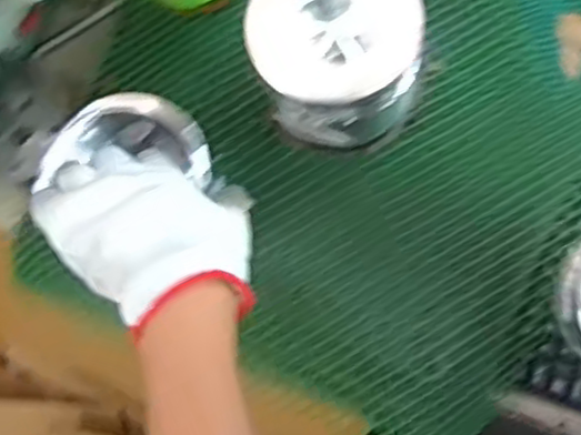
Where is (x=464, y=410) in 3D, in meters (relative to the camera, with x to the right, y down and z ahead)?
(0.141, 0.154, 0.594)

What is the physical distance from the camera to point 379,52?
52.1cm

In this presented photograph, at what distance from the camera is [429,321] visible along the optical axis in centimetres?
59.0

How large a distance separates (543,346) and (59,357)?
0.69 metres

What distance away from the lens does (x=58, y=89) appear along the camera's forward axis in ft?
2.15

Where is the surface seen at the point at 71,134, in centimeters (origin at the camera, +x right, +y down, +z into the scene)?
(-14.9, -5.8, 54.6)

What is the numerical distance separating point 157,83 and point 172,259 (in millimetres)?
293

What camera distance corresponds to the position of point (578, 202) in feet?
2.12

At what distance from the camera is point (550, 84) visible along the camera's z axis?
2.015 ft

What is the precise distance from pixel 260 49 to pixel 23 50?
0.25 m

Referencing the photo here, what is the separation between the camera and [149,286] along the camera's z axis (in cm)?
40.4

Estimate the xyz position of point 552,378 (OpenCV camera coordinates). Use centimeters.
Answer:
(23.2, 14.2, 64.3)

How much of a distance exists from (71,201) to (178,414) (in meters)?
0.14

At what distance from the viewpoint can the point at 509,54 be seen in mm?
615

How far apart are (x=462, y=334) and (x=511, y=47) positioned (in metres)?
0.24

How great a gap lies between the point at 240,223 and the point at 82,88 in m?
0.28

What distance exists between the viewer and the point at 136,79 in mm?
664

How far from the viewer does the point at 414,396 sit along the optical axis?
577 mm
